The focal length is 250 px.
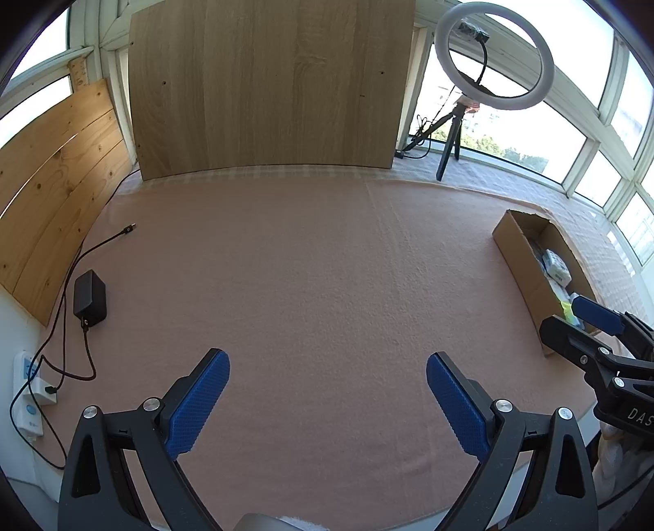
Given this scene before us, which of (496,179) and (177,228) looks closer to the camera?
(177,228)

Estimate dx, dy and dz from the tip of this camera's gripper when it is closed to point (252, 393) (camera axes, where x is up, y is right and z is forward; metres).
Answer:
(-0.078, -0.074, 0.091)

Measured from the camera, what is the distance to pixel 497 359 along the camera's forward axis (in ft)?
0.854

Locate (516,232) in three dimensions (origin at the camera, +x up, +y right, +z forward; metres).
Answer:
(0.077, 0.313, 0.331)

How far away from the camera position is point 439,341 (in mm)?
272

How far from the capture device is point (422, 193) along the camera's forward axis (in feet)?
1.466

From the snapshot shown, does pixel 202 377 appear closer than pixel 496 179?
Yes

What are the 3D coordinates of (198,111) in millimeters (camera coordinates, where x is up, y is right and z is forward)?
(313, -244, 347)

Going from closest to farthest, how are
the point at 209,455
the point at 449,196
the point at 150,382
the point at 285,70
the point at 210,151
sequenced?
the point at 209,455, the point at 150,382, the point at 285,70, the point at 210,151, the point at 449,196

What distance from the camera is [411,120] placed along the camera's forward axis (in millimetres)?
488

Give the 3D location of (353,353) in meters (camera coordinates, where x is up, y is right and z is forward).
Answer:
(-0.079, 0.026, 0.256)

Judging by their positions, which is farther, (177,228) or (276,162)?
(276,162)

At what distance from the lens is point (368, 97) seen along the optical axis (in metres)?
0.380

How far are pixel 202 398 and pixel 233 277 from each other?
0.233m

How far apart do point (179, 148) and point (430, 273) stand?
511 millimetres

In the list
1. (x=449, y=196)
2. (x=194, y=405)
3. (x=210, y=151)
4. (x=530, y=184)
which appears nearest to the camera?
(x=194, y=405)

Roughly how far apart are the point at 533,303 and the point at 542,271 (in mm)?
54

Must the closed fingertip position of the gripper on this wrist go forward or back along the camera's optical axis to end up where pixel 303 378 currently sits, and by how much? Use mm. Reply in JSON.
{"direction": "forward", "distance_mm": 106}

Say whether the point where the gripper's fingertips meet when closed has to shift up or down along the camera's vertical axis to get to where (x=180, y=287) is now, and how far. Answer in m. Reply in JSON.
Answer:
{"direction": "up", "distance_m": 0.023}

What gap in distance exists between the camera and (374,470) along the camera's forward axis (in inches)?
7.31

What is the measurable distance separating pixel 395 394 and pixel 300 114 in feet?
1.529

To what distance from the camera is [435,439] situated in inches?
8.04

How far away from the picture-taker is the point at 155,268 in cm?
29.0

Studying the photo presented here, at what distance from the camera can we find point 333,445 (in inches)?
7.85

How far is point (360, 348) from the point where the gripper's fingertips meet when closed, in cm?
14.0

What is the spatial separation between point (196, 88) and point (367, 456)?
1.966ft

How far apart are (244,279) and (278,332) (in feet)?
0.268
